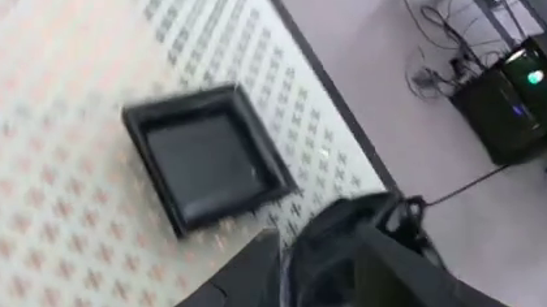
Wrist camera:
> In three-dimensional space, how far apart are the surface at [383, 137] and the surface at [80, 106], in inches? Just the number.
69.2
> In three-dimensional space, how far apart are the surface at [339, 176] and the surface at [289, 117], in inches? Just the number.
1.8
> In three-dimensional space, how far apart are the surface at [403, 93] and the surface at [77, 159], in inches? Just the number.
80.8
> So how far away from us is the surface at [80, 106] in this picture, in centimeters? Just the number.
19.3
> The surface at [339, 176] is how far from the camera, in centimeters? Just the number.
24.4
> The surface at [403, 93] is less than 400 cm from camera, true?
Yes.
